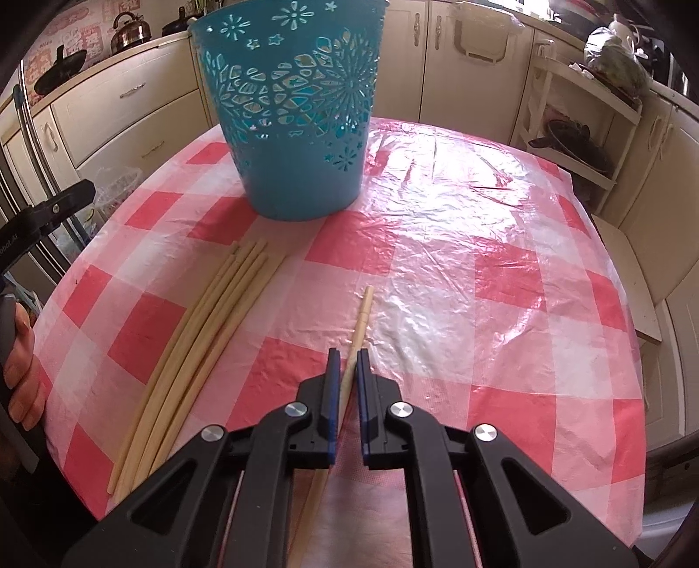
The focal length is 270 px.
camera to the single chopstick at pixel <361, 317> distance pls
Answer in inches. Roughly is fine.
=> Looks like 6 inches.
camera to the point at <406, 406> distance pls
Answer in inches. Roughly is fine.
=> Looks like 3 inches.
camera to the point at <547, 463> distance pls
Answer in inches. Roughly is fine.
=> Looks like 3 inches.
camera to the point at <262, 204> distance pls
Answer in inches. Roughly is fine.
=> Looks like 7 inches.
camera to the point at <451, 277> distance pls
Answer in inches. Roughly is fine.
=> Looks like 6 inches.
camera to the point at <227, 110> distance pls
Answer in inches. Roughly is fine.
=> Looks like 5 inches.
